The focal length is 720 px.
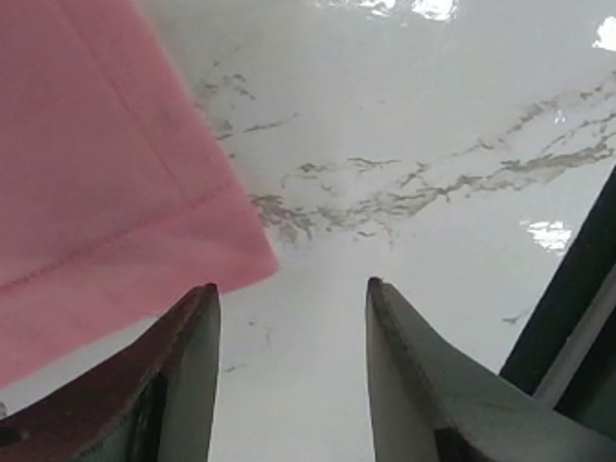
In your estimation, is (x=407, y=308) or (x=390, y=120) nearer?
(x=407, y=308)

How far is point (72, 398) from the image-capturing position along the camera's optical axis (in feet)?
0.290

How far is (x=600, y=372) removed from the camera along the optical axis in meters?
0.218

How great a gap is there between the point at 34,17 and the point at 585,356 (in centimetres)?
17.7

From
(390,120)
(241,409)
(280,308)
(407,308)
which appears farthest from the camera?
(241,409)

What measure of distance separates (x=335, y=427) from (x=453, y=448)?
146mm

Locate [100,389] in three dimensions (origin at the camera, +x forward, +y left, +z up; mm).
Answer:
(91, 26, -20)

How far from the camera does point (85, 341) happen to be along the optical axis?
0.174 metres

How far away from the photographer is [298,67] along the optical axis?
14.1 centimetres

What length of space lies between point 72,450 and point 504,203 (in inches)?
5.07

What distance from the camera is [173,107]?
14.1 cm

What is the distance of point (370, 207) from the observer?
166 mm

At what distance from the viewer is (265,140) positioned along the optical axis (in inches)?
5.90

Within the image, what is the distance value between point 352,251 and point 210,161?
0.043 m

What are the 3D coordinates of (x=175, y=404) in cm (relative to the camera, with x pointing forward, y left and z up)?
(9.6, 1.8, -2.3)

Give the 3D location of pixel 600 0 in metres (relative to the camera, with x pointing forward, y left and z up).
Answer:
(0.145, -0.059, 0.047)

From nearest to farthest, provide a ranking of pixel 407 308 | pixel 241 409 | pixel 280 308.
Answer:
1. pixel 407 308
2. pixel 280 308
3. pixel 241 409

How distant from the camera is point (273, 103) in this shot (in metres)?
0.145

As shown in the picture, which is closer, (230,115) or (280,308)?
(230,115)

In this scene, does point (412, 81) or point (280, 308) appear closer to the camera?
point (412, 81)

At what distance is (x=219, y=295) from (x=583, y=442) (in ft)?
0.365

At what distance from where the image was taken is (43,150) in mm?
141
